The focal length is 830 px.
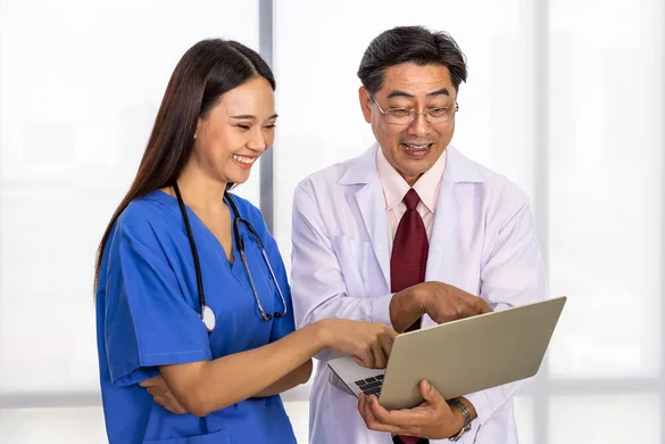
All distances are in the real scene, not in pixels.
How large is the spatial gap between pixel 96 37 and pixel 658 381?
301cm

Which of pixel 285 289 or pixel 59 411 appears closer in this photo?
pixel 285 289

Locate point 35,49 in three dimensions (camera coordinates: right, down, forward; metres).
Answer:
(-1.26, -0.73, 3.54)

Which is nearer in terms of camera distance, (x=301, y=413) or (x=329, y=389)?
(x=329, y=389)

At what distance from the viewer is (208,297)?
1447 millimetres

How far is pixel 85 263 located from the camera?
144 inches

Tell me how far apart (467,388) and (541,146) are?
239 centimetres

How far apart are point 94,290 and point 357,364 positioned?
51 centimetres

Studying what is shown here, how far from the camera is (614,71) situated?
149 inches

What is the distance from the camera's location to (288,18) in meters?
3.61

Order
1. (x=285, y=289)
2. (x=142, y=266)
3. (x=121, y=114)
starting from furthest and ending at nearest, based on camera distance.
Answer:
(x=121, y=114)
(x=285, y=289)
(x=142, y=266)

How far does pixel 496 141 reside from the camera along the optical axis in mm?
3745

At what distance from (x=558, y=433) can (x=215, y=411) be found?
277cm

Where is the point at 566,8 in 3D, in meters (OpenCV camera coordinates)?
(1.06, -0.96, 3.75)

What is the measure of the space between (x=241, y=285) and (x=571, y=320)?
8.81ft

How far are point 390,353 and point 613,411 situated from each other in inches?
114

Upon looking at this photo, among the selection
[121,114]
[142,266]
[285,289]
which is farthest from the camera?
[121,114]

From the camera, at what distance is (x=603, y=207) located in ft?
12.5

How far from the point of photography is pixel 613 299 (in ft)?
12.7

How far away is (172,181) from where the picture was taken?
1.49m

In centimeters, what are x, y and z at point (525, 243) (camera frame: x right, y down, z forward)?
(44, 5, 189)

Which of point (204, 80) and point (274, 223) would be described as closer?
point (204, 80)

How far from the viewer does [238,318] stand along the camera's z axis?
4.92 ft
